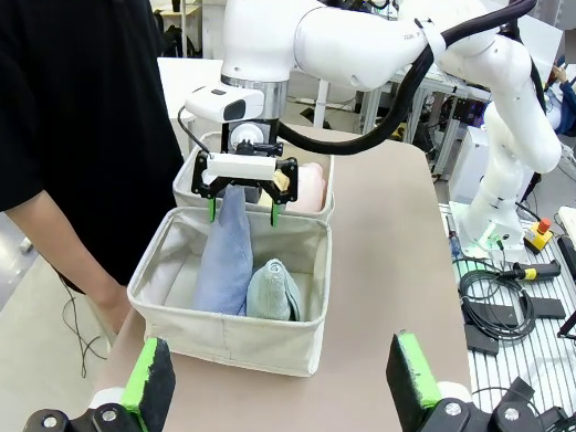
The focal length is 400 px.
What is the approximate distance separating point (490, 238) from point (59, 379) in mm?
1634

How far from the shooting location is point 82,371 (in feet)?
4.516

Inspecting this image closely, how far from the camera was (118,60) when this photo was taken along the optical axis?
0.550 m

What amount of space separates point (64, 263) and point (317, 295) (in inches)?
16.72

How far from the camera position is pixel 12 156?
446mm

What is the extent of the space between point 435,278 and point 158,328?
0.533 m

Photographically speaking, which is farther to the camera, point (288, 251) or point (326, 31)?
point (288, 251)

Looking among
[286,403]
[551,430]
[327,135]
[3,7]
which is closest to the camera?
[3,7]

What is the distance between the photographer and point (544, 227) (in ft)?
3.398

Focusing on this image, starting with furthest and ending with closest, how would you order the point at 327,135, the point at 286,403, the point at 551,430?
the point at 327,135, the point at 551,430, the point at 286,403

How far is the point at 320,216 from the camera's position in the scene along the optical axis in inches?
26.44

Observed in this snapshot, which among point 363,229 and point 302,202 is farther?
point 363,229

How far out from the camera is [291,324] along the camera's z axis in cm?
49.6

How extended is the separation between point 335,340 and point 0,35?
67.9 cm

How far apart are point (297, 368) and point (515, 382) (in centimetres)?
53.7

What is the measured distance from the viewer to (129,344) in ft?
1.916

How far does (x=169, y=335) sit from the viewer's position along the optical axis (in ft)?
1.819

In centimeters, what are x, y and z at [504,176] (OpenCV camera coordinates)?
(56.0, -10.8, 92.9)

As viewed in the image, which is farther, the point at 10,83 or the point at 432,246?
the point at 432,246

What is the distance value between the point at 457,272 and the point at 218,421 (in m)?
0.740

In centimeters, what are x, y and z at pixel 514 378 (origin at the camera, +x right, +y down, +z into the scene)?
(51.5, 35.6, 74.8)

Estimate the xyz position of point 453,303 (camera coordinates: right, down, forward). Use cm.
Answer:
(32.3, 16.6, 71.9)

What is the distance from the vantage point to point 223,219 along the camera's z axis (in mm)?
593
